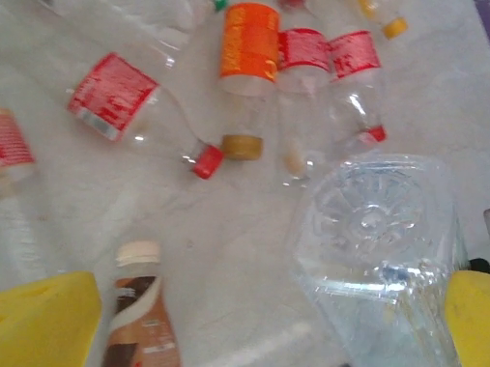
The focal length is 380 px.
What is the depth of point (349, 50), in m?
0.426
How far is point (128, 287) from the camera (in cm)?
28.8
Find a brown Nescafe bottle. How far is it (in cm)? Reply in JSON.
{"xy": [142, 349], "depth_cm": 26.7}
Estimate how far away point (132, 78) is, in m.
0.300
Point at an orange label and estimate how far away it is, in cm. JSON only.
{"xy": [251, 23], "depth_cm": 36.6}
